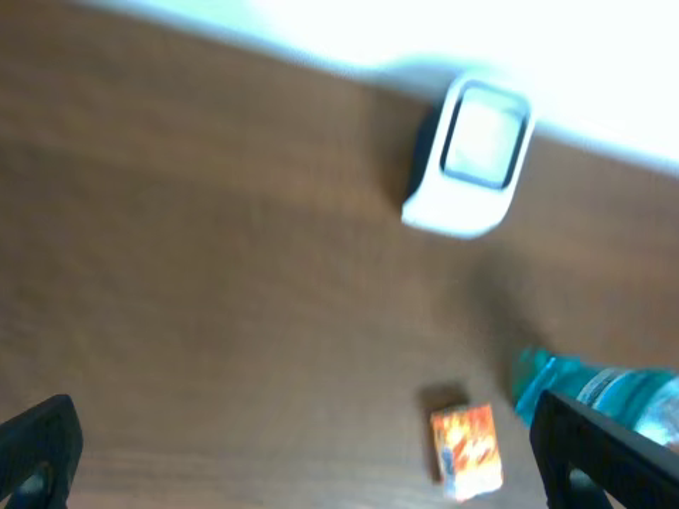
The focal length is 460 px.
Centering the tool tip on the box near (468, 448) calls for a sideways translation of 144 mm to the right.
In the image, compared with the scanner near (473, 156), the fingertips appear lower.
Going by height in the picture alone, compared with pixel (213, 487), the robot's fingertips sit higher.
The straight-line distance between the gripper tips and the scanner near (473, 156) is 380 mm.
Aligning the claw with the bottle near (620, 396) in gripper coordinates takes 246 mm to the right and 187 mm down.
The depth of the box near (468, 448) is 415 mm.
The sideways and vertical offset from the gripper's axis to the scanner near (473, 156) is 149 mm to the right and 31 mm down.
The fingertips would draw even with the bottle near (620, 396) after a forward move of 205 mm.
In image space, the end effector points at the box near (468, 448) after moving down.
